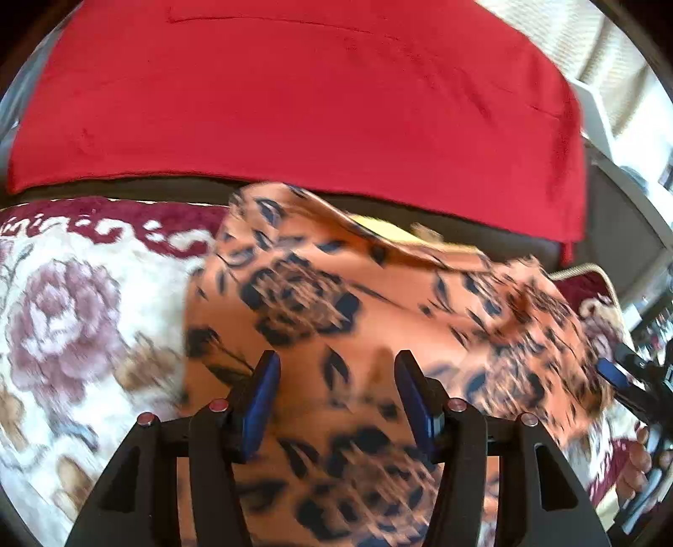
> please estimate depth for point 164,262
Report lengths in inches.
6.9 inches
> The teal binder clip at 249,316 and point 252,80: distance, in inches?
I don't see any teal binder clip in this image.
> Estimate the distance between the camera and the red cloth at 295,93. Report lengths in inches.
9.6 inches
